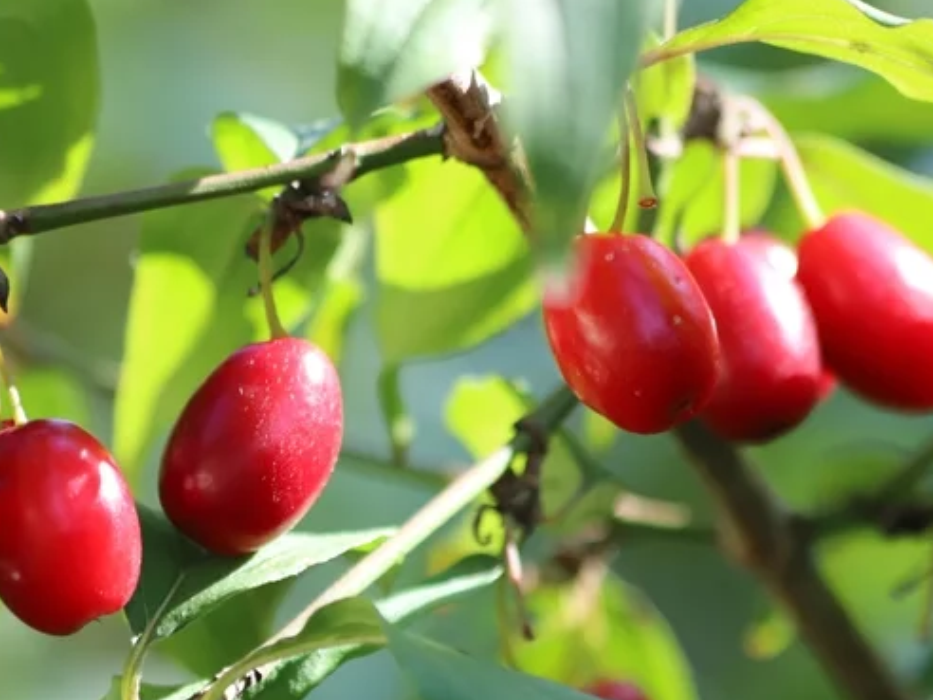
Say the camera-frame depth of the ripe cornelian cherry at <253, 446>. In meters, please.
0.220 m.
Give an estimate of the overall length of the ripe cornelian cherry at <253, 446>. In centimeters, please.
1.7 cm.
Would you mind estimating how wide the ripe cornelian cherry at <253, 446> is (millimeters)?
12 mm.
